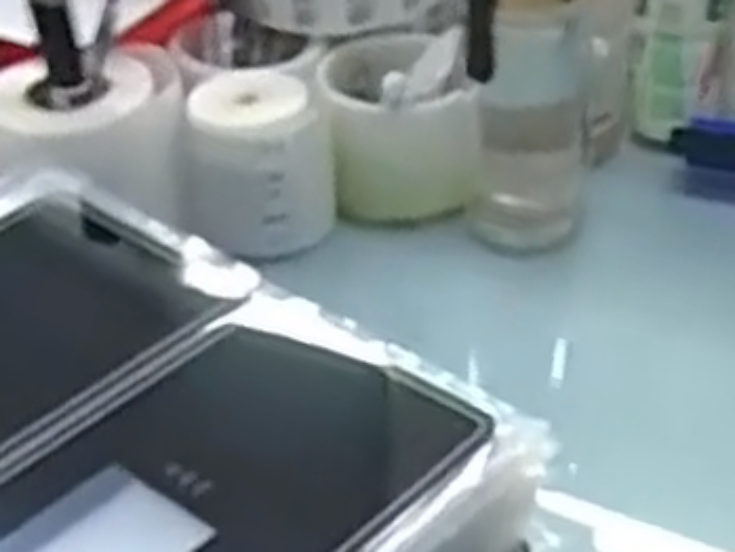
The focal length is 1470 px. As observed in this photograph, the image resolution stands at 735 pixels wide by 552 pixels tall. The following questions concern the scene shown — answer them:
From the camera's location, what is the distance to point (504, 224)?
2.540ft

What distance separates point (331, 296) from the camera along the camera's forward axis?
792mm

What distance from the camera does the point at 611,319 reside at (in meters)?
0.853

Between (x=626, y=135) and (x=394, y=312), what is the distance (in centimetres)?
17.2

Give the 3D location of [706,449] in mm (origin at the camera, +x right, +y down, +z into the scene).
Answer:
(204, 104, 865)

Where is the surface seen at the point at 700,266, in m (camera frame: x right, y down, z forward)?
(0.192, -0.006, 0.840)

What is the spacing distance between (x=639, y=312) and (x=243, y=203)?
0.808 ft

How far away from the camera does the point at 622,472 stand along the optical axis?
0.883 m

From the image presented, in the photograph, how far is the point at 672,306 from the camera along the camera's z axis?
850mm

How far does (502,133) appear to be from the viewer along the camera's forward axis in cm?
75.8

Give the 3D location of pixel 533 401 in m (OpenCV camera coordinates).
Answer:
(0.096, 0.072, 0.840)

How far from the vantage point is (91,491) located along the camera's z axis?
0.541m

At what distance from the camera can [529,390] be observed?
0.835 meters

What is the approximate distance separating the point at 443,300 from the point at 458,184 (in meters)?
0.069

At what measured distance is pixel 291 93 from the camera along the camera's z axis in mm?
767

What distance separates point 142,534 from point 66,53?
28.8 centimetres

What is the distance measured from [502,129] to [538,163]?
25 millimetres
